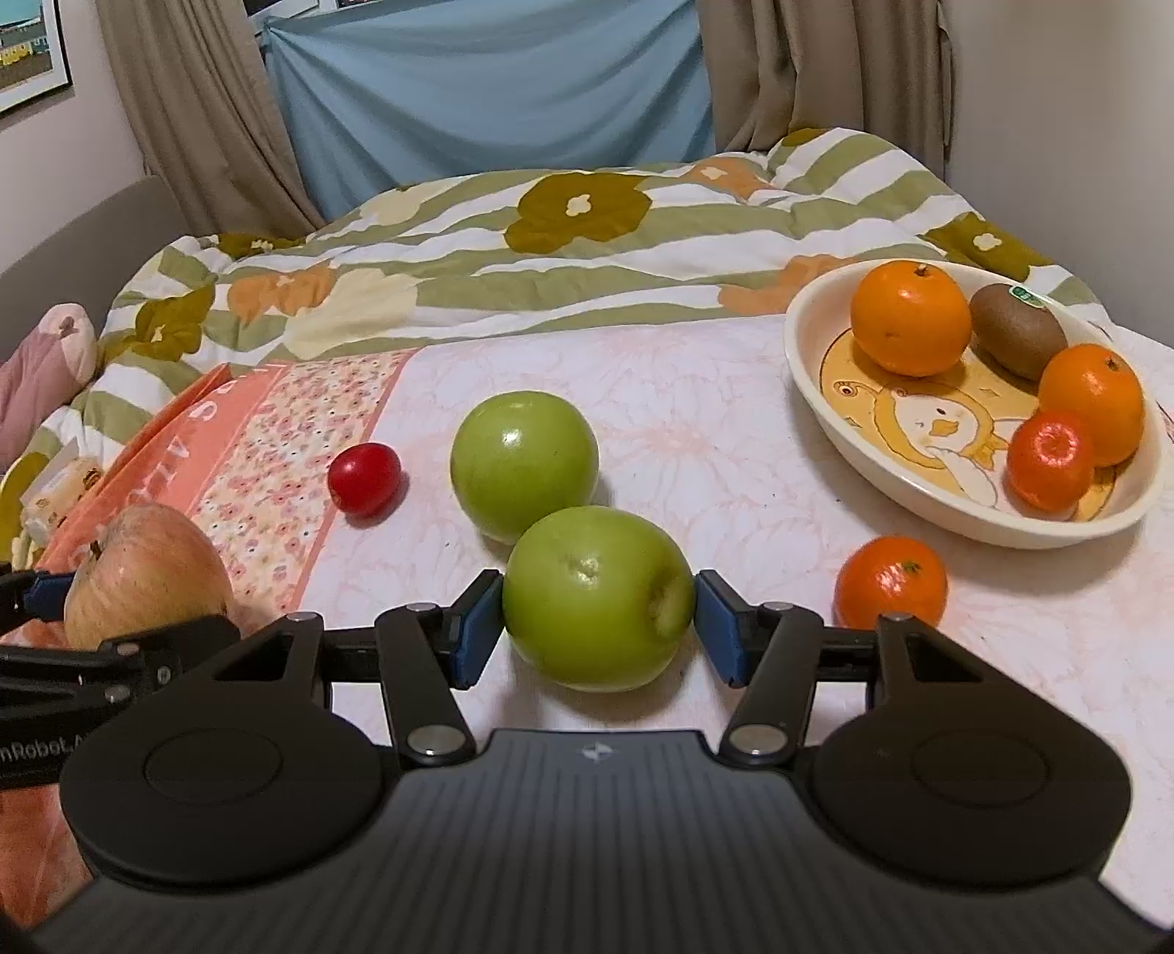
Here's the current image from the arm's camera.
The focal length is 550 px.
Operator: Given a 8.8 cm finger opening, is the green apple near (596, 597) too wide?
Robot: nope
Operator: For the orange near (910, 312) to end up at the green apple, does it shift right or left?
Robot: left
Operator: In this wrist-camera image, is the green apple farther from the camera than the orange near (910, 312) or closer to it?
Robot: closer
